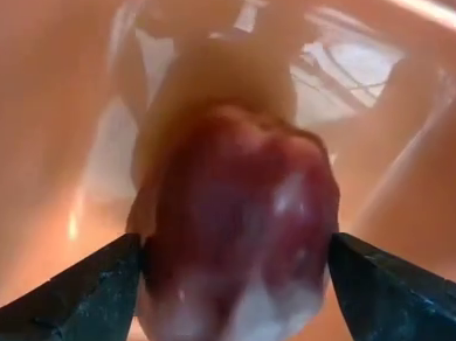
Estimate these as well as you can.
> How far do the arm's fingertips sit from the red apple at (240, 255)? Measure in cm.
About 1.3 cm.
